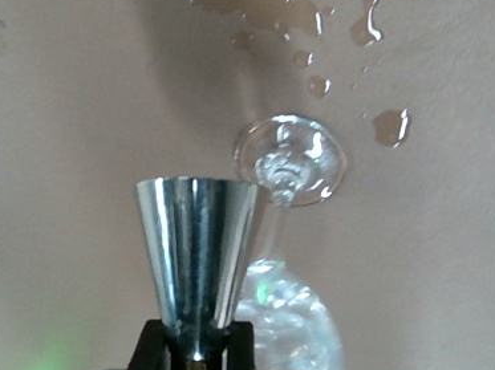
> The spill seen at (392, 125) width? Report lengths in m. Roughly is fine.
0.02 m
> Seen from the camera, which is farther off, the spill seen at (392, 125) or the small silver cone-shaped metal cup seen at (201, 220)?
the spill
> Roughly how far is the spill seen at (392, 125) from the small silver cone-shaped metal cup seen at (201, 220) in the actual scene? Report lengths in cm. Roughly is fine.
18 cm
